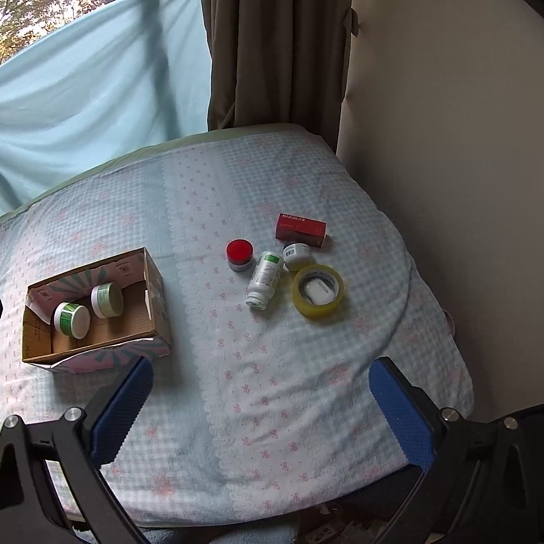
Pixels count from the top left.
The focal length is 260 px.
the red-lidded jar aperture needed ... 5 centimeters
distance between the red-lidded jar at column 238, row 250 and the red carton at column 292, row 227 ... 12 centimeters
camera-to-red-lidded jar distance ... 50 centimeters
